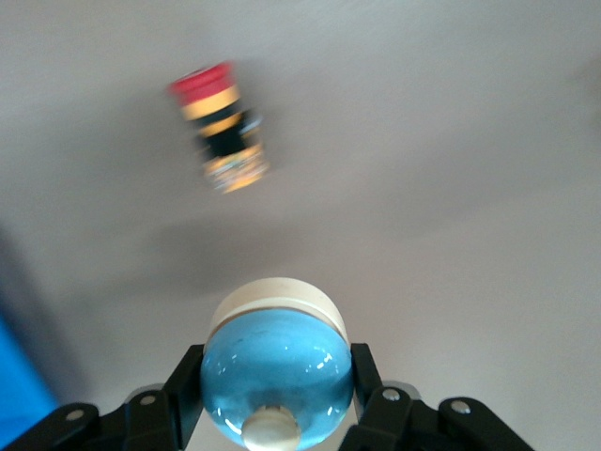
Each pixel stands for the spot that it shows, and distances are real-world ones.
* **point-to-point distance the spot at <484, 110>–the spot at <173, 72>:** 22.6 centimetres
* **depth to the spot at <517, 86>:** 26.8 centimetres
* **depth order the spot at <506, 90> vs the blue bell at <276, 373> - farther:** the spot at <506, 90>
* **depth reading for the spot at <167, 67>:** 23.7 centimetres
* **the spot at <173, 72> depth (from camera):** 23.9 centimetres
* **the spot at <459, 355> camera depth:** 38.2 centimetres
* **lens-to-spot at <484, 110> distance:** 27.3 centimetres
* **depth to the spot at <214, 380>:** 12.2 centimetres
